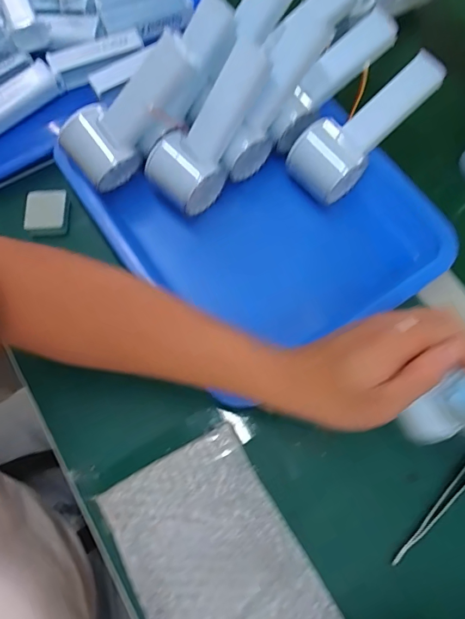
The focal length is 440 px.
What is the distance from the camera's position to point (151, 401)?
38.4 centimetres

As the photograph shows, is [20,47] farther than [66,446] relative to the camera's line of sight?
Yes

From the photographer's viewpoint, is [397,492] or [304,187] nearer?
[397,492]

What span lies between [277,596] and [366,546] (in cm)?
7.8

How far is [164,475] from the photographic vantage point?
14.24 inches

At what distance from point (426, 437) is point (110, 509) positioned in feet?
0.824

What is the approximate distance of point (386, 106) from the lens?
0.400 meters

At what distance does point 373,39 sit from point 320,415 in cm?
35.3

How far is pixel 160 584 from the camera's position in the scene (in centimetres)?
33.3

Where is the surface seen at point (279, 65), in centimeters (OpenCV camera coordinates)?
(4.0, -20.6, 36.7)

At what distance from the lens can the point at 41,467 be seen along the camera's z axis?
1.563 ft

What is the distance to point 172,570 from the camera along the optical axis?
1.106ft

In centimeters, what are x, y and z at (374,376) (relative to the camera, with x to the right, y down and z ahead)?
(8.8, 4.2, 27.1)

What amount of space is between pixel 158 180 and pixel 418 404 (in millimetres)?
288

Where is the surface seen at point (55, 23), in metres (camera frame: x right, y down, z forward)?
(-0.195, -0.315, 0.479)

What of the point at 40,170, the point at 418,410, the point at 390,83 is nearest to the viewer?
the point at 418,410

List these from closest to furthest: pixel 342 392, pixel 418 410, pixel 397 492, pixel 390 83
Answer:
pixel 342 392 → pixel 418 410 → pixel 397 492 → pixel 390 83

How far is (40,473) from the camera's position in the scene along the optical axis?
473mm

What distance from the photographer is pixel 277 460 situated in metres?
0.364

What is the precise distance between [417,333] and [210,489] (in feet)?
0.671

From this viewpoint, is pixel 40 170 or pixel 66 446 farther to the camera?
pixel 40 170

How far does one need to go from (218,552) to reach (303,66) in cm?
41.3

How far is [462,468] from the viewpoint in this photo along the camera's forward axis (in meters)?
0.356
